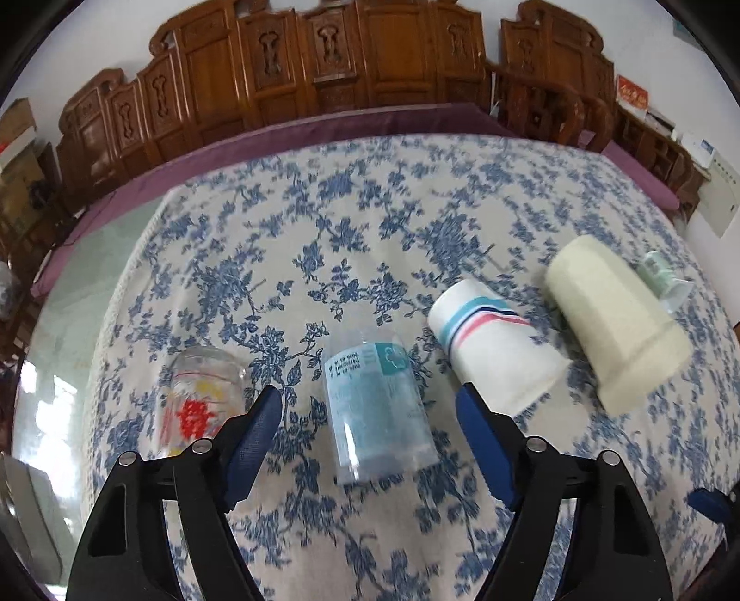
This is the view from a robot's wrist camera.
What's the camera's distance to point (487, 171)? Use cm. ~35.3 cm
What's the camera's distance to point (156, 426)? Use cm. ~18.2 cm
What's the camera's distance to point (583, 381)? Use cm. ~18.2 cm
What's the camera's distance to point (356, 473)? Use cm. ~12.5 cm
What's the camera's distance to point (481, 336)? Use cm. ~15.4 cm
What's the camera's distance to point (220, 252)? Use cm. ~29.0 cm
